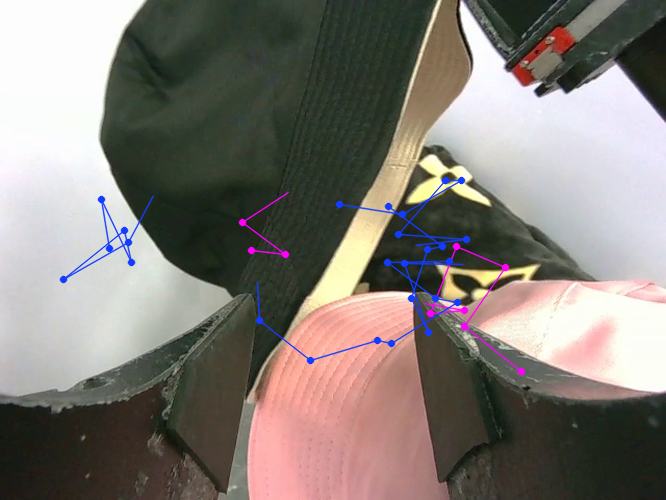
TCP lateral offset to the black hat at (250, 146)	3 cm left
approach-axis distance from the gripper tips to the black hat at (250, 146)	6 cm
